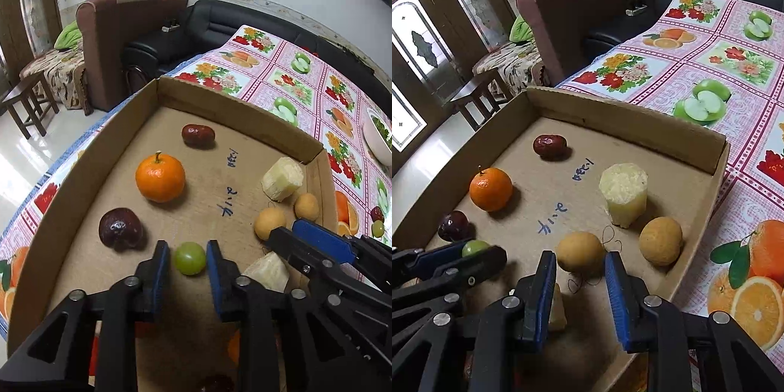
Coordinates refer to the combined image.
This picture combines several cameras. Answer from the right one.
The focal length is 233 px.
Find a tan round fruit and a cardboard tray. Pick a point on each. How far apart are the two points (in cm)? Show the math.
Tan round fruit: pixel (580, 251), depth ≈ 12.7 cm
Cardboard tray: pixel (647, 115), depth ≈ 15.7 cm
Difference across the image ≈ 10.2 cm
Depth difference = 15.7 - 12.7 = 3.0 cm
Straight-line distance = √(difference across the image² + depth difference²) = √(10.2² + 3.0²) = 10.6 cm
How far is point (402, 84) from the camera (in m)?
1.889
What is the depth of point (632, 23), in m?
1.016
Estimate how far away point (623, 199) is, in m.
0.128
